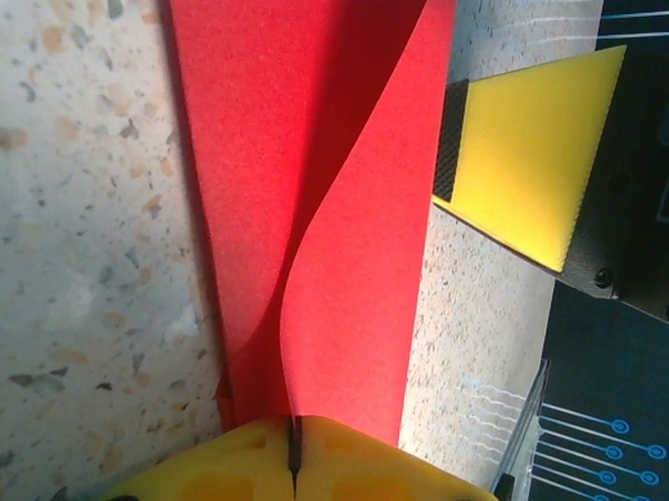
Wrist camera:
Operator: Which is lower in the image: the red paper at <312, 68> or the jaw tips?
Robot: the jaw tips
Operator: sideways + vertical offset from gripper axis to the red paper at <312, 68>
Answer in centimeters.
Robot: right by 0.2, then up by 6.4
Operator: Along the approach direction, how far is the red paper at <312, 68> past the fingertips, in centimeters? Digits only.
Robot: 2.0
